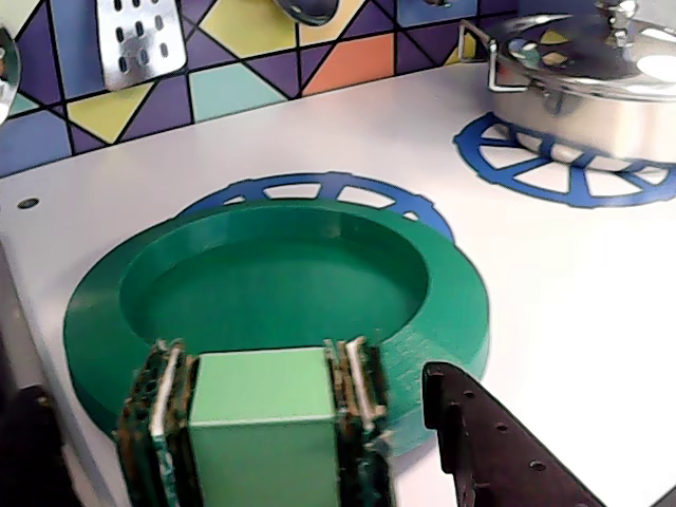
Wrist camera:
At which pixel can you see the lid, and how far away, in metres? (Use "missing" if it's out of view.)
286,284, 0.198 meters
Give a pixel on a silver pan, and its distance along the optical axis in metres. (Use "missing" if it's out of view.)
592,85, 0.244 meters
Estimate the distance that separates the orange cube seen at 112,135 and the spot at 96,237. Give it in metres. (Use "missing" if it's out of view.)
missing
